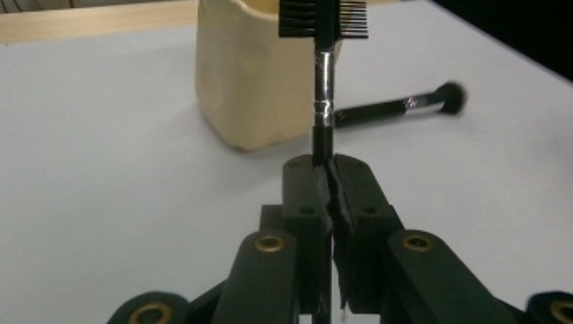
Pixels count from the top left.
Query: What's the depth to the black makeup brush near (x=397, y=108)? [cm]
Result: 34cm.
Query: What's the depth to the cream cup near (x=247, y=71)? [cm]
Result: 22cm.
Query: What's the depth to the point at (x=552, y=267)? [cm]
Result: 26cm.
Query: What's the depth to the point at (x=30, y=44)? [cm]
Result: 31cm.
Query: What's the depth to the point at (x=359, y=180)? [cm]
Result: 9cm.
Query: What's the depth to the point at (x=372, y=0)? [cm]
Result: 61cm.
